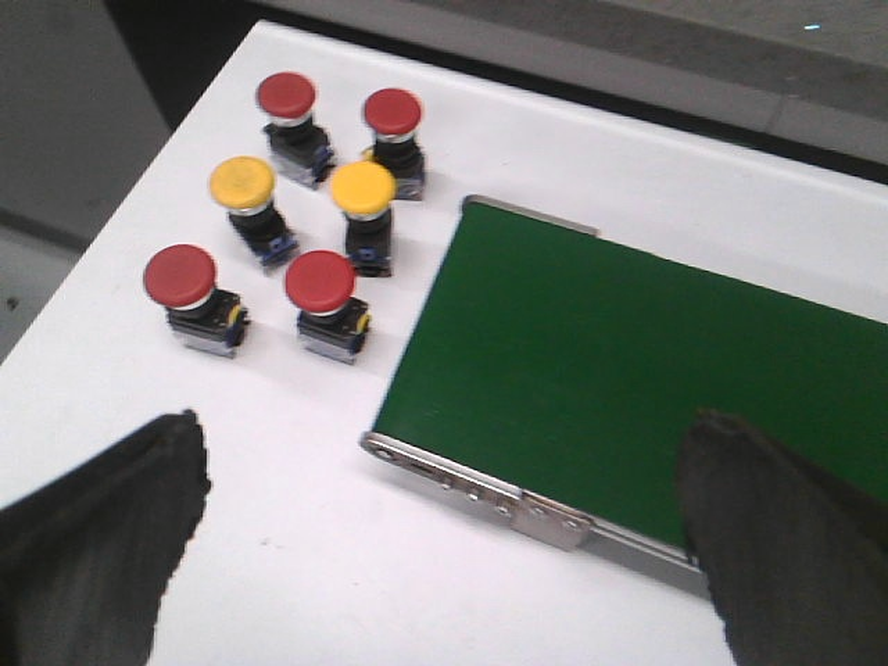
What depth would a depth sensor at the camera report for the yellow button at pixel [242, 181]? 39.3 centimeters
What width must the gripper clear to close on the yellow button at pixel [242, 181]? 3.6 centimeters
